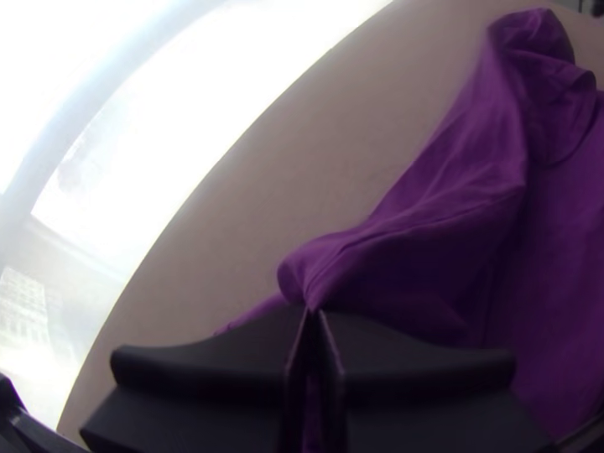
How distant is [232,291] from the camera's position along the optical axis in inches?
9.48

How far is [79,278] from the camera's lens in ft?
1.178

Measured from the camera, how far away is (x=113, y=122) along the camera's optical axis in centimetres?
33.0

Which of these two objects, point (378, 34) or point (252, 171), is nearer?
point (252, 171)

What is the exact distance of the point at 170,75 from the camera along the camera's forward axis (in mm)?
364

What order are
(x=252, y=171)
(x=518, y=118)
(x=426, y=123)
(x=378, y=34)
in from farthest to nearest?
(x=378, y=34) → (x=252, y=171) → (x=426, y=123) → (x=518, y=118)

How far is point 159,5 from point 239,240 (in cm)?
37.1

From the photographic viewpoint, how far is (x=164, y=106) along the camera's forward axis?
0.379 metres

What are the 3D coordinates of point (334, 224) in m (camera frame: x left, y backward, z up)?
(-0.026, -0.234, 0.002)

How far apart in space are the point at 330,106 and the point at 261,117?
0.094m

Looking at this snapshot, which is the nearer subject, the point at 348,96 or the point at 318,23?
the point at 348,96

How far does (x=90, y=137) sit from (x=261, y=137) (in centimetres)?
25.0

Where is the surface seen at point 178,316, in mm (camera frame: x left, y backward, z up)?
(119, -251, -86)

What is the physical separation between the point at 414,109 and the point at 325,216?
0.485 ft

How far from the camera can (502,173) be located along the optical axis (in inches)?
6.35

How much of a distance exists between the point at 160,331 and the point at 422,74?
0.401 m

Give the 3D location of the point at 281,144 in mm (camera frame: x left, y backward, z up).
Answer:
(23, -306, 89)

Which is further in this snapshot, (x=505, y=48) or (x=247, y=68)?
(x=247, y=68)

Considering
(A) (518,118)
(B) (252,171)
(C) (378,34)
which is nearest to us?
(A) (518,118)

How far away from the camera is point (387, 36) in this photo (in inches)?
13.83

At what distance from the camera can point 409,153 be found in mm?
239

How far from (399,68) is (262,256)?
0.898ft

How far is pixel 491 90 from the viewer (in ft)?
0.633
